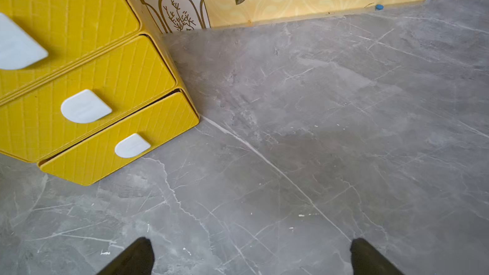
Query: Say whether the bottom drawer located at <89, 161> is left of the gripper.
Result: yes
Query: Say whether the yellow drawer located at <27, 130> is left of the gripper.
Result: yes
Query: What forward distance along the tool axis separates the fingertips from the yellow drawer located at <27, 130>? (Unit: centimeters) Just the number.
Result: 12.2
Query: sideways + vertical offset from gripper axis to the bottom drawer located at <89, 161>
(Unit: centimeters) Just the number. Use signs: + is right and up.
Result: [-20.4, -6.9]
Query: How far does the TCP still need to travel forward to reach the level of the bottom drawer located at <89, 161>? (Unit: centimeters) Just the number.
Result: 16.1
